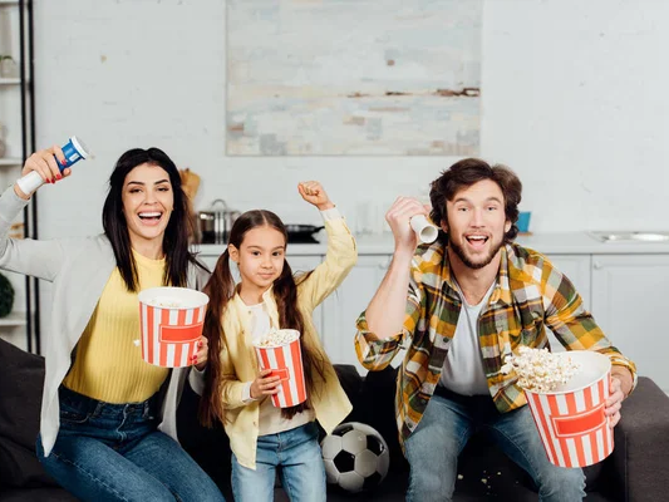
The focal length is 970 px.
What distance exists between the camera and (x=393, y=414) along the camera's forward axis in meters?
2.72

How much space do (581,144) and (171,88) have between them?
2.00 metres

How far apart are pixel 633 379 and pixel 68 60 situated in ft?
10.8

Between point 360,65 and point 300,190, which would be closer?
point 300,190

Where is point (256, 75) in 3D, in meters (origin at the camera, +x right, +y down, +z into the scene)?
(-0.37, -0.84, 4.66)

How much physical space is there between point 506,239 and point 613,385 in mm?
562

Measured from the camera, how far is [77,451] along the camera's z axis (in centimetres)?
233

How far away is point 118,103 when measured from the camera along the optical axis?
4.67m

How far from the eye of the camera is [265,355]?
6.96 ft

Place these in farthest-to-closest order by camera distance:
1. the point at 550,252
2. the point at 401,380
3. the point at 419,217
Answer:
the point at 550,252, the point at 401,380, the point at 419,217

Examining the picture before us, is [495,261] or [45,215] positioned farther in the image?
[45,215]

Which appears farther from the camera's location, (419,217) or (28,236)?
(28,236)

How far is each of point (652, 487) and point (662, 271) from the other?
198 centimetres

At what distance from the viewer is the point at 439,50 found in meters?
4.64

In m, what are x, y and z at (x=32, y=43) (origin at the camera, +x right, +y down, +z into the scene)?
(-1.38, -0.95, 4.44)

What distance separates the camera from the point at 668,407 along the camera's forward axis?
98.4 inches

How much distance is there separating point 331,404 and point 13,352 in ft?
2.88

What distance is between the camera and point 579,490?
7.55 ft

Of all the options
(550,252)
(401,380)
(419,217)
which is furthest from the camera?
(550,252)

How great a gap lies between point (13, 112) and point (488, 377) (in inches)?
120

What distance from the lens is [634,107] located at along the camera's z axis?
4702 millimetres

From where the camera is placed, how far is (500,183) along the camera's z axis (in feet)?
8.21

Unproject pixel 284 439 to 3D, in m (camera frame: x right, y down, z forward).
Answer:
(-0.12, 0.46, 2.37)
